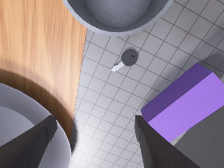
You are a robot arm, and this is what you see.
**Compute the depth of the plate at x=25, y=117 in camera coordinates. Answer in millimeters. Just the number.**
243

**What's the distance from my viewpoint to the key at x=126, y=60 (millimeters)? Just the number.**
199

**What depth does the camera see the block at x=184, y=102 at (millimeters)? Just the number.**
182

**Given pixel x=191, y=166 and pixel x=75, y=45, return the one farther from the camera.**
pixel x=75, y=45

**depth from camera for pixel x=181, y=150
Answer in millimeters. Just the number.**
1293

